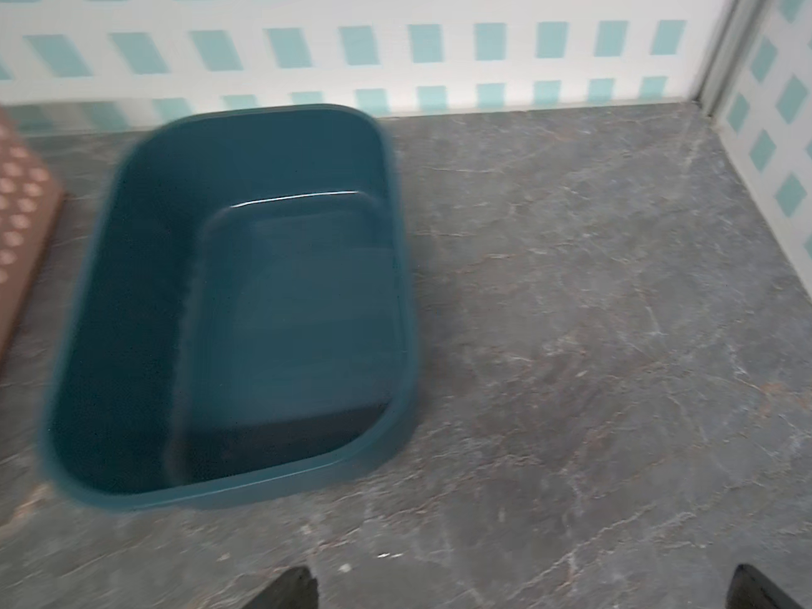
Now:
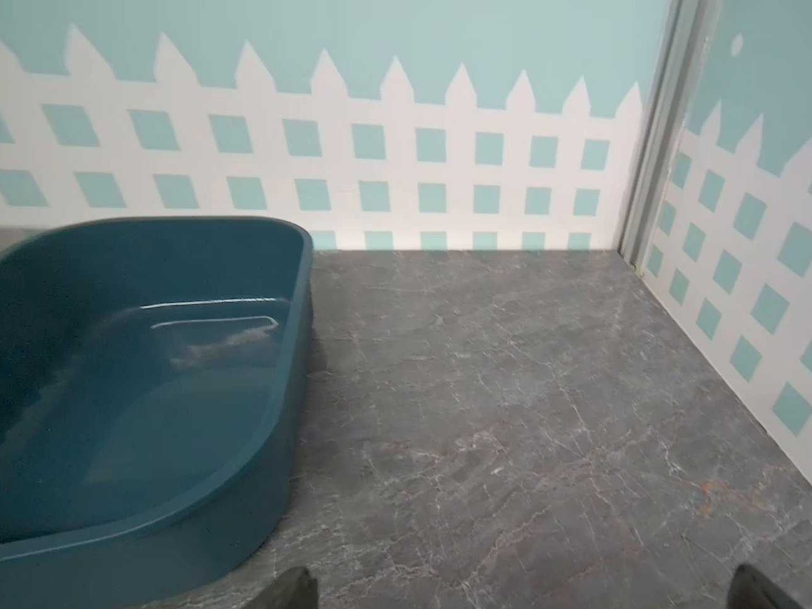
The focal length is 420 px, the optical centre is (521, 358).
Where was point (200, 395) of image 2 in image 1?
[314, 303]
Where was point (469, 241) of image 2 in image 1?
[529, 94]
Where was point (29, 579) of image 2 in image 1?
[276, 484]
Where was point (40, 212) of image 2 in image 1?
[88, 84]
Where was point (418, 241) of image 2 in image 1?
[474, 97]
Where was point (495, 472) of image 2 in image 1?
[580, 375]
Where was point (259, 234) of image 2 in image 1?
[328, 126]
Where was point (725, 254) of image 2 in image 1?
out of view
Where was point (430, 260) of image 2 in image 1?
[493, 127]
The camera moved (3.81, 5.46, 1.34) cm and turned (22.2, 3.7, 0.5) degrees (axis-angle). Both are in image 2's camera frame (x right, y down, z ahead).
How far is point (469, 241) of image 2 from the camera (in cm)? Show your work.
Match in image 1: (529, 94)
Lens distortion: small, but non-square pixels can throw off triangulation
Estimated depth: about 49.8 cm
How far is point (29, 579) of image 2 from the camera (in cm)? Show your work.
Match in image 1: (276, 484)
Lens distortion: small, but non-square pixels can throw off triangulation
Estimated depth: about 13.6 cm
